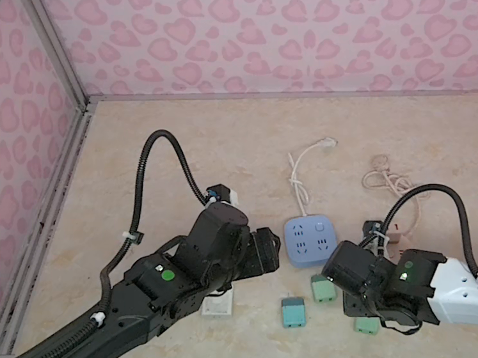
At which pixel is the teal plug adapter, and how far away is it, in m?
(294, 311), 0.862 m
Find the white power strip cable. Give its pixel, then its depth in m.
(327, 142), 1.112 m
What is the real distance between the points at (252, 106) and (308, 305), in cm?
52.2
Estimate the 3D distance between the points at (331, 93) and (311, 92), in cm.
5.4
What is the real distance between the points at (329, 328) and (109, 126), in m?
0.718
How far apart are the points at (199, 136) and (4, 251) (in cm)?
46.9
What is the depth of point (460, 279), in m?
0.549
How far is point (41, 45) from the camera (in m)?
1.095
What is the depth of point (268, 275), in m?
0.713
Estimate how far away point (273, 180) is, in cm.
106.9
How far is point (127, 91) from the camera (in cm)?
126.4
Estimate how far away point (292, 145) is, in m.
1.129
